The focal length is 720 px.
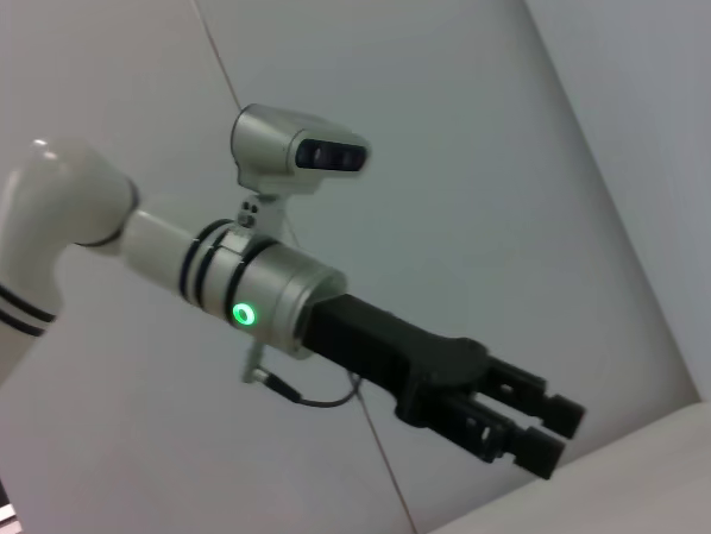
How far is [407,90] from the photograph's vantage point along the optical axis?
0.880 metres

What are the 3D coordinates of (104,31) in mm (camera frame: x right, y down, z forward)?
(-297, -279, 863)

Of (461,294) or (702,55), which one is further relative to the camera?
(461,294)

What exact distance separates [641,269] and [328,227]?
0.380 m

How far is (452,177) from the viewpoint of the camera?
2.866 feet

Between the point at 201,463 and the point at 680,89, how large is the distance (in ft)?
2.064

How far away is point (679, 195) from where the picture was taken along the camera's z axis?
0.744 meters

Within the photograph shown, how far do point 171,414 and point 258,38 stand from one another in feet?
1.491

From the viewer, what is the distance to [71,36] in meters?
0.860

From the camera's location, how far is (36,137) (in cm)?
84.5

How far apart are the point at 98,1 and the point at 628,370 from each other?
30.07 inches

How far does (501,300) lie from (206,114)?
41.6 centimetres

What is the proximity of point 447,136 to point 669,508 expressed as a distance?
0.478m

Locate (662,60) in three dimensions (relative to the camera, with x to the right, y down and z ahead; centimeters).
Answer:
(29.6, -20.0, 69.9)

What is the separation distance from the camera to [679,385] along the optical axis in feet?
2.789

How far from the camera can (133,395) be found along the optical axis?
812 millimetres

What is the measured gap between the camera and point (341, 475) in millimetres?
818

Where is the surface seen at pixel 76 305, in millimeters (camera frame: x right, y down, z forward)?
(-315, 43, 822)

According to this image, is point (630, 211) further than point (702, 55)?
Yes

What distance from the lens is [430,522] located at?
81.7cm
